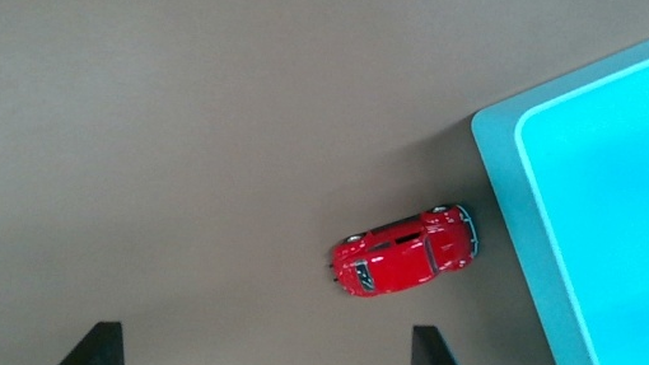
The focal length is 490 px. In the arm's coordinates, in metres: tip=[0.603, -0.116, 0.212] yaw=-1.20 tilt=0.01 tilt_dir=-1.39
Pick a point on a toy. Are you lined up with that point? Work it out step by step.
Toy: at (398, 256)
Where the gripper would land: (284, 202)
Offset right in the picture ≈ 0.083 m
Offset up in the picture ≈ -0.037 m
Picture right, in the arm's axes = (cos(yaw), sin(yaw)) = (cos(-1.20), sin(-1.20)) = (0.362, -0.932)
Picture up, in the arm's axes = (-sin(yaw), cos(yaw)) = (0.932, 0.362)
Move = offset right * picture right + offset up * picture up = 0.083 * (0.362, -0.932) + (-0.037) * (0.932, 0.362) = (-0.004, -0.091) m
Target = tip + move = (0.603, -0.116) + (-0.004, -0.091) = (0.599, -0.207) m
Distance to move = sqrt((-0.004)^2 + (-0.091)^2) = 0.091 m
Lined up (within 0.02 m)? 0.091 >= 0.02, so no
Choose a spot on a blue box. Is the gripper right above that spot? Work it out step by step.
Blue box: at (597, 154)
Where the gripper would land: (284, 202)
Offset right in the picture ≈ 0.243 m
Offset up in the picture ≈ 0.033 m
Picture right, in the arm's axes = (cos(yaw), sin(yaw)) = (cos(-1.20), sin(-1.20)) = (0.362, -0.932)
Picture up, in the arm's axes = (-sin(yaw), cos(yaw)) = (0.932, 0.362)
Move = offset right * picture right + offset up * picture up = 0.243 * (0.362, -0.932) + 0.033 * (0.932, 0.362) = (0.119, -0.215) m
Target = tip + move = (0.603, -0.116) + (0.119, -0.215) = (0.722, -0.331) m
Distance to move = sqrt(0.119^2 + (-0.215)^2) = 0.246 m
Lined up (within 0.02 m)? 0.246 >= 0.02, so no
